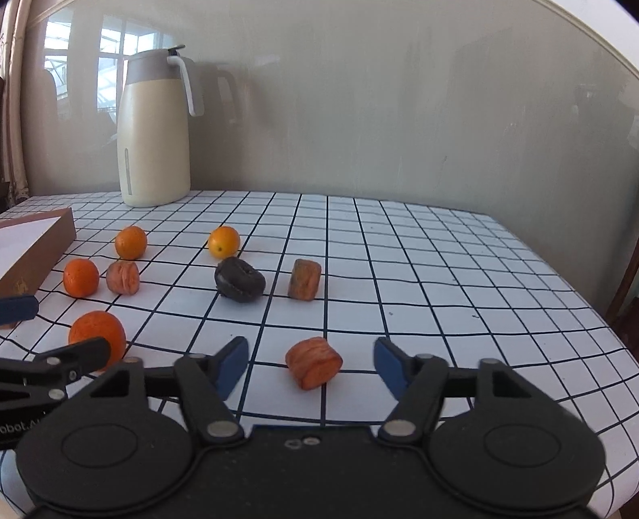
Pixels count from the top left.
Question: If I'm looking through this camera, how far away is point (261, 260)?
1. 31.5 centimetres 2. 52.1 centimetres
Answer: 1. 31.5 centimetres

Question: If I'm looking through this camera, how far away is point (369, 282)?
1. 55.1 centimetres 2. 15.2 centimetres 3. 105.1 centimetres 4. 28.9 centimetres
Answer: 4. 28.9 centimetres

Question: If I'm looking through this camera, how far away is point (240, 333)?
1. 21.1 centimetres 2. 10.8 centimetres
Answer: 1. 21.1 centimetres

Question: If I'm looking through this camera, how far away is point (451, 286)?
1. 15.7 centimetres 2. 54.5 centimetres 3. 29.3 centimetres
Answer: 3. 29.3 centimetres

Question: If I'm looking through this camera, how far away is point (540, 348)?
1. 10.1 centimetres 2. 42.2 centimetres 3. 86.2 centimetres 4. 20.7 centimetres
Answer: 4. 20.7 centimetres

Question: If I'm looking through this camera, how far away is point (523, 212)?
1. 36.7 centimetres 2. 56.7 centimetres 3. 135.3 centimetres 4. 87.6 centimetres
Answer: 2. 56.7 centimetres

